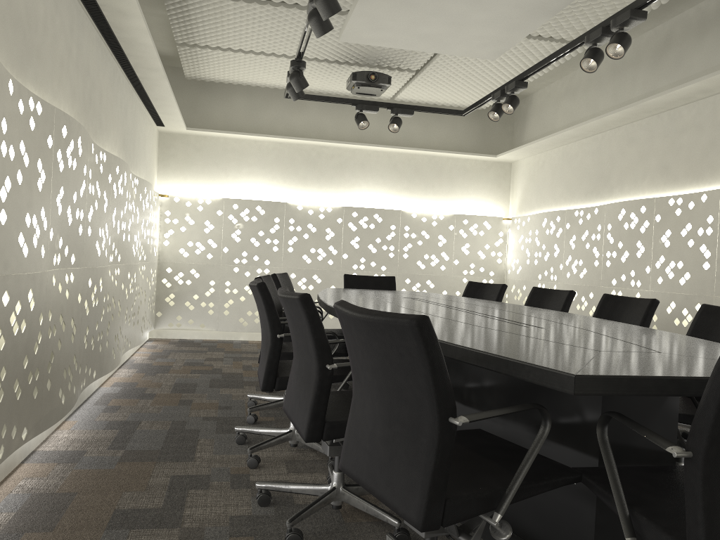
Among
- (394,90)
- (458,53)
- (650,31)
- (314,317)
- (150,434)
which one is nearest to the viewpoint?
(314,317)

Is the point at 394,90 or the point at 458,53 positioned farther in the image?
the point at 394,90

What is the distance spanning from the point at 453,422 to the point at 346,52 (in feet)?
13.7

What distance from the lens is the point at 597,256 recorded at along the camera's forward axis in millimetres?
5128

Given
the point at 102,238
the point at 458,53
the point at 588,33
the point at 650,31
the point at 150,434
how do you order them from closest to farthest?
the point at 150,434 → the point at 588,33 → the point at 102,238 → the point at 458,53 → the point at 650,31

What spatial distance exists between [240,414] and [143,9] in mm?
3206

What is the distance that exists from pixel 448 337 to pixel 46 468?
1.69 m

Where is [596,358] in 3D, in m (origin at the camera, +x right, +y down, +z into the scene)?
(0.56, 0.21, 1.49)

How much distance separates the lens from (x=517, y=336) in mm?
1883

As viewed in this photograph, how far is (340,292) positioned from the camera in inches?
157

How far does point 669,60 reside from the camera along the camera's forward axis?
437 centimetres

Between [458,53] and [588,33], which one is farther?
[458,53]

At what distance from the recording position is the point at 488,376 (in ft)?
6.52

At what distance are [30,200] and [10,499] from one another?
103cm

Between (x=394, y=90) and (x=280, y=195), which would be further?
(x=280, y=195)

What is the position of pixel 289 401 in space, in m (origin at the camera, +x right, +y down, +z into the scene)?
(-0.24, 0.45, 2.13)

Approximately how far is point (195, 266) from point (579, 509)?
16.3 ft

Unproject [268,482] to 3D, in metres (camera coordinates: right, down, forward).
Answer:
(-0.31, 0.73, 2.14)

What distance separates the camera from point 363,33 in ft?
11.6

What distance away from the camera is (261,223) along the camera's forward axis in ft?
20.2

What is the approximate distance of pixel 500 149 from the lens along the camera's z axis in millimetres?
6796

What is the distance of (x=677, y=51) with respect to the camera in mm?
4297

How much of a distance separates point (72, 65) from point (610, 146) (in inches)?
156
